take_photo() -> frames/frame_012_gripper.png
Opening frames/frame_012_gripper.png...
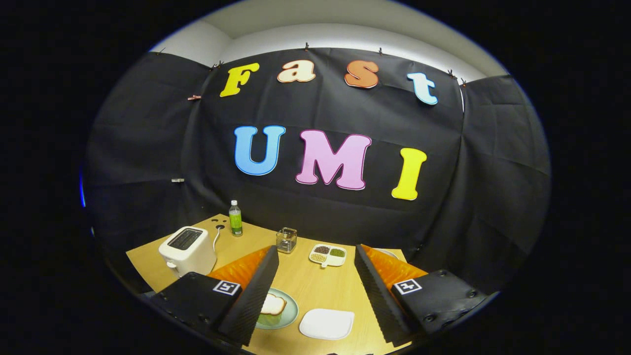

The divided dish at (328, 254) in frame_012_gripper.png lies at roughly 62.9 centimeters from the camera.
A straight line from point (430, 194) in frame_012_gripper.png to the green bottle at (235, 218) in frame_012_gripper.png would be 102.9 centimeters long.
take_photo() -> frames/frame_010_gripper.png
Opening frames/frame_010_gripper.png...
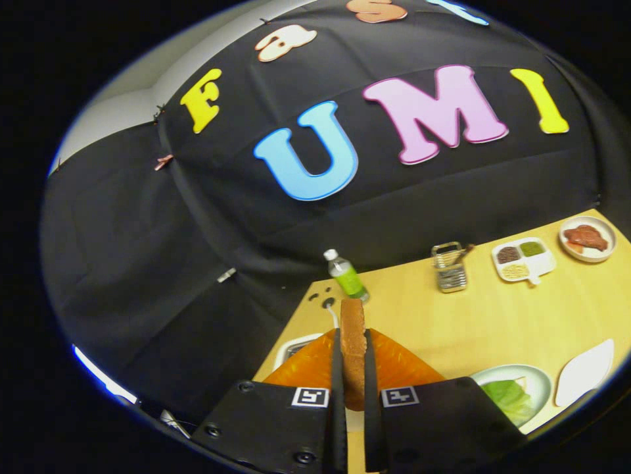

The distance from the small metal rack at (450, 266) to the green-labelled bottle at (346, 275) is 27.5 centimeters.
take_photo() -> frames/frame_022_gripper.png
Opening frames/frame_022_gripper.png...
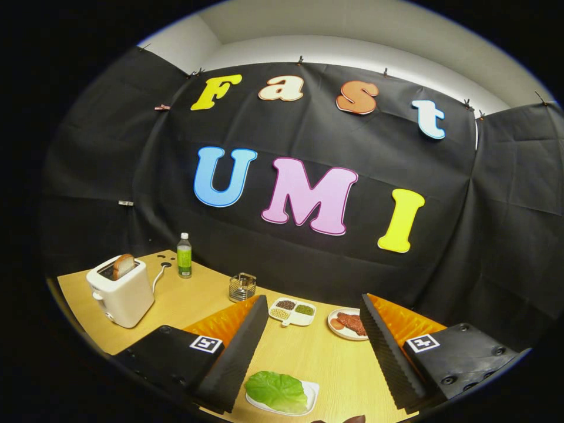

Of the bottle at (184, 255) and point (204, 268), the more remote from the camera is point (204, 268).
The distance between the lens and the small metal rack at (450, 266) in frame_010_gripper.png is 45.3 centimeters.
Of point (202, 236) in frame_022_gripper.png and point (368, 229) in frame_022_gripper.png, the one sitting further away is point (202, 236) in frame_022_gripper.png.
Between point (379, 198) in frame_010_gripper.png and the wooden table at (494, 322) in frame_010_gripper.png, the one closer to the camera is the wooden table at (494, 322) in frame_010_gripper.png.
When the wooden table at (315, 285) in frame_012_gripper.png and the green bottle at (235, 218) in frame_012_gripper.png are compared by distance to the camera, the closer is the wooden table.
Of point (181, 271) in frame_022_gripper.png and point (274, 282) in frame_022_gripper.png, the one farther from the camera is point (274, 282) in frame_022_gripper.png.
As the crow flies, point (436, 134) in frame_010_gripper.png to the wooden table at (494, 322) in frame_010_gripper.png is 55.0 centimeters.
